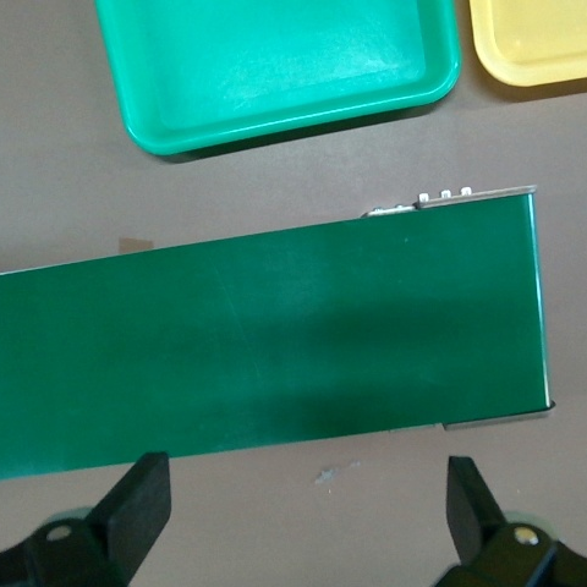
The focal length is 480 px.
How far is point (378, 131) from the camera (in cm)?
37.1
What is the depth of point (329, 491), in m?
0.42
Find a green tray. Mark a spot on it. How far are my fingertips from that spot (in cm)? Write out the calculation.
Where the fingertips would meet: pixel (313, 467), depth ≈ 16.4 cm
Green tray: pixel (212, 72), depth ≈ 36.6 cm
Forward = object depth − fingertip depth = 36.6 − 16.4 = 20.2 cm
Right of the fingertips ≈ -9.2 cm
Down from the fingertips ≈ -23.3 cm
Distance = √(forward² + right² + down²) = √(20.2² + (-9.2)² + (-23.3)²) = 32.2 cm
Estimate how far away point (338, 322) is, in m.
0.32
